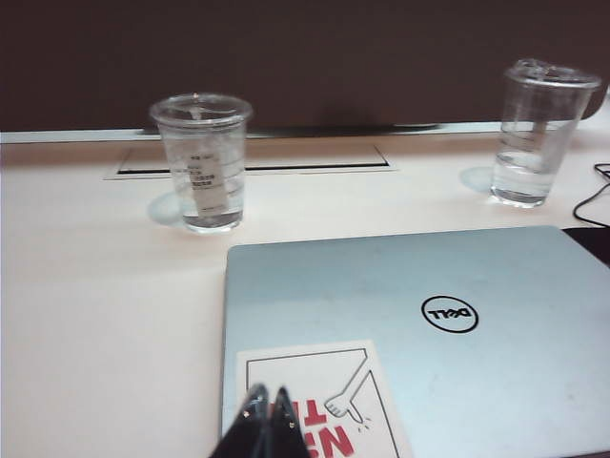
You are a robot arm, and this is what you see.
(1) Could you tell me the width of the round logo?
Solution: Roughly 40 millimeters
